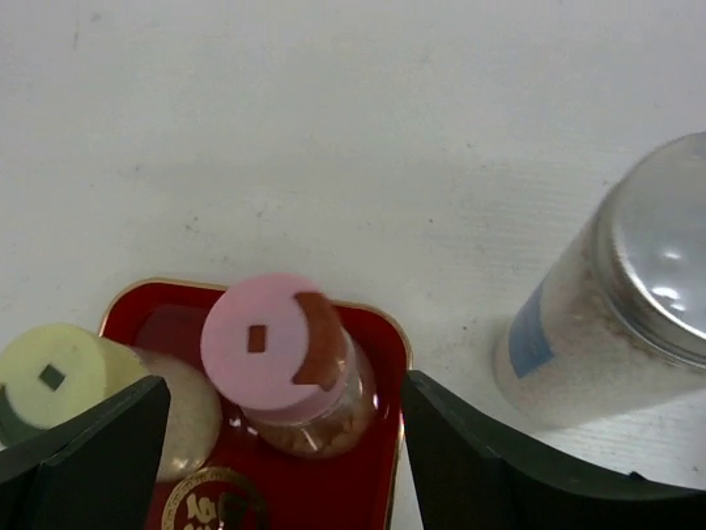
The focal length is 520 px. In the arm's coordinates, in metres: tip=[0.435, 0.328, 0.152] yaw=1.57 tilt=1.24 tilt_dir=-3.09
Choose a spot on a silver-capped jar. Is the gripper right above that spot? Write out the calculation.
Silver-capped jar: pixel (626, 308)
Spot straight below the gripper: (291, 394)
Offset right in the image ≈ 0.088 m
Offset up in the image ≈ 0.010 m
Image right, in the arm's axes = (cos(yaw), sin(yaw)) = (cos(1.57), sin(1.57)) = (0.001, 1.000)
Image up, in the arm's axes = (-sin(yaw), cos(yaw)) = (-1.000, 0.001)
Move = offset right × image right + offset up × image up = 0.088 × (0.001, 1.000) + 0.010 × (-1.000, 0.001) = (-0.010, 0.088) m
Goal = tip + move = (0.435, 0.328) + (-0.010, 0.088) = (0.425, 0.416) m
Distance to move = √((-0.010)² + 0.088²) = 0.089 m
Lined up (within 0.02 m)? 0.089 ≥ 0.02, so no
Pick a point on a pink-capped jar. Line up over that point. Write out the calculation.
Pink-capped jar: pixel (268, 346)
Spot straight below the gripper: (291, 394)
Offset right in the image ≈ -0.007 m
Offset up in the image ≈ 0.016 m
Image right, in the arm's axes = (cos(yaw), sin(yaw)) = (cos(1.57), sin(1.57)) = (0.001, 1.000)
Image up, in the arm's axes = (-sin(yaw), cos(yaw)) = (-1.000, 0.001)
Move = offset right × image right + offset up × image up = -0.007 × (0.001, 1.000) + 0.016 × (-1.000, 0.001) = (-0.016, -0.007) m
Goal = tip + move = (0.435, 0.328) + (-0.016, -0.007) = (0.419, 0.321) m
Distance to move = √((-0.016)² + (-0.007)²) = 0.017 m
Lined up before moving (within 0.02 m)? 0.017 < 0.02, so yes
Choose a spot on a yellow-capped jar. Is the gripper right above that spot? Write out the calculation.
Yellow-capped jar: pixel (50, 380)
Spot straight below the gripper: (291, 394)
Offset right in the image ≈ -0.084 m
Offset up in the image ≈ 0.009 m
Image right, in the arm's axes = (cos(yaw), sin(yaw)) = (cos(1.57), sin(1.57)) = (0.001, 1.000)
Image up, in the arm's axes = (-sin(yaw), cos(yaw)) = (-1.000, 0.001)
Move = offset right × image right + offset up × image up = -0.084 × (0.001, 1.000) + 0.009 × (-1.000, 0.001) = (-0.009, -0.084) m
Goal = tip + move = (0.435, 0.328) + (-0.009, -0.084) = (0.426, 0.244) m
Distance to move = √((-0.009)² + (-0.084)²) = 0.084 m
Lined up (within 0.02 m)? 0.084 ≥ 0.02, so no
